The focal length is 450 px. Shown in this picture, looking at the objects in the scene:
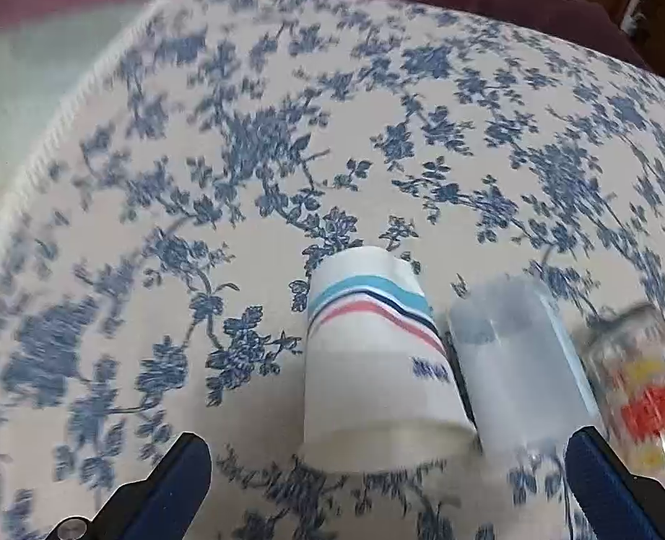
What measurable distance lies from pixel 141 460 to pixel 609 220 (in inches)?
13.75

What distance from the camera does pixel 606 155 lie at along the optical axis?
0.340m

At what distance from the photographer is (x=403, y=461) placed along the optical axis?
0.190 meters

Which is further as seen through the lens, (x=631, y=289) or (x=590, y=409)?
(x=631, y=289)

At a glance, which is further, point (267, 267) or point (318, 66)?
point (318, 66)

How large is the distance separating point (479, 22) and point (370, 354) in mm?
479

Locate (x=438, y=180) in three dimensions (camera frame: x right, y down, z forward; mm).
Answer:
(72, -63, 296)

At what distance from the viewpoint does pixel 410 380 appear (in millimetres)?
153

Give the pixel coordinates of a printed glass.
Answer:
(664, 397)

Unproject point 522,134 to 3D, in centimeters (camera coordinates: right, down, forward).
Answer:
(15.6, -11.8, 33.9)

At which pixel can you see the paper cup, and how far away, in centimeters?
[375, 357], 15.9 centimeters

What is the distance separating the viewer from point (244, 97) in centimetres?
33.5

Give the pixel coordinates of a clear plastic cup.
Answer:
[516,372]

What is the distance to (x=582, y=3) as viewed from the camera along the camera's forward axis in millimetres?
878

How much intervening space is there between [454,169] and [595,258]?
11.9 centimetres

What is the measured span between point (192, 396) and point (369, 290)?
0.341 ft

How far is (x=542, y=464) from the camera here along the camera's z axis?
7.63 inches

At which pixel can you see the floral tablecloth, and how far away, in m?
[245, 164], 0.294 m

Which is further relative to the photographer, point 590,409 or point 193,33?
point 193,33

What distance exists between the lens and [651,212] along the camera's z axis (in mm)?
305

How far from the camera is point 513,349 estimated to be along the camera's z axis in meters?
0.178
